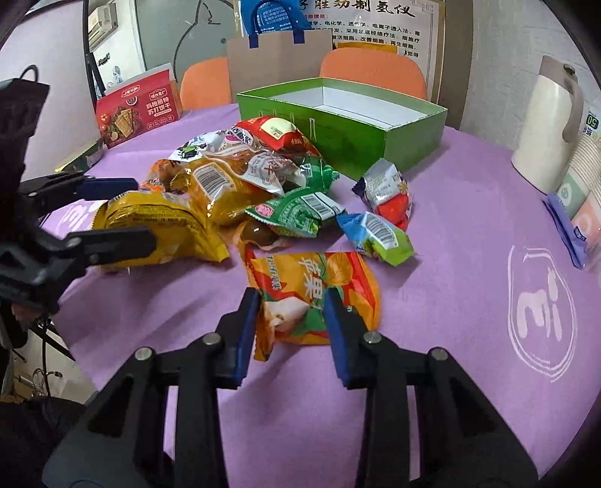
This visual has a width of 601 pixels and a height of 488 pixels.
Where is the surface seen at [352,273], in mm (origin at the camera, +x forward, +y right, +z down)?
(144, 40, 24)

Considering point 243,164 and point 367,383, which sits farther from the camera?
point 243,164

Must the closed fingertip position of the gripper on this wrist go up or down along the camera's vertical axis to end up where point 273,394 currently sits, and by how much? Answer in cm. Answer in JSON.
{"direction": "down", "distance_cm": 5.3}

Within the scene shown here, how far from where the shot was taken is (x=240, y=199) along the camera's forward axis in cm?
17.4

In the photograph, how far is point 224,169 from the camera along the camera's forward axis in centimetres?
18.2

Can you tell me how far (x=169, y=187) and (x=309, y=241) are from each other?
0.543 feet

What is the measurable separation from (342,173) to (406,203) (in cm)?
9.4

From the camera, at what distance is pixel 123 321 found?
140mm

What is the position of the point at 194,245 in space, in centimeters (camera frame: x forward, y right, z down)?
(16.6, -7.3, 0.7)

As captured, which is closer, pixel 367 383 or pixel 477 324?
pixel 367 383

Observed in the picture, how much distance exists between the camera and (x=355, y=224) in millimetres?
159

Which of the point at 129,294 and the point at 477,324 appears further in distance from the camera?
the point at 129,294

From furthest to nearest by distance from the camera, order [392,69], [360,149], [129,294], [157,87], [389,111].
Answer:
[392,69]
[157,87]
[389,111]
[360,149]
[129,294]

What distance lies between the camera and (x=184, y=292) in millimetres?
159

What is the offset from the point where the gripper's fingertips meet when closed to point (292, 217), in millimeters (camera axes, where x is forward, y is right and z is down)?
(32, 0, -50)

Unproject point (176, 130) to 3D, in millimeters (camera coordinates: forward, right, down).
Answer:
(432, -254, -237)

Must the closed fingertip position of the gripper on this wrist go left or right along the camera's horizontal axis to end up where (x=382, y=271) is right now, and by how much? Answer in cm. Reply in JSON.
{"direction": "right", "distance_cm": 6.7}

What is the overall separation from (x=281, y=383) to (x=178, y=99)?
0.68 m

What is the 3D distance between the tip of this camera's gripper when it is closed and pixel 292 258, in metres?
0.03

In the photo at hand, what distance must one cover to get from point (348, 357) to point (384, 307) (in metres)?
0.08

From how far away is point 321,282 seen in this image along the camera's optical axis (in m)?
0.13

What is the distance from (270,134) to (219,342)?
0.19 metres

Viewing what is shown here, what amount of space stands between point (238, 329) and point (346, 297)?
0.07 meters

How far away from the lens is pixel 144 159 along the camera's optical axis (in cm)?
34.5

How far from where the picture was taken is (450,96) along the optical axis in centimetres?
70.5

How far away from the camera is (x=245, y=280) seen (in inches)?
6.42

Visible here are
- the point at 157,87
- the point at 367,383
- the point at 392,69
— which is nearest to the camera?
the point at 367,383
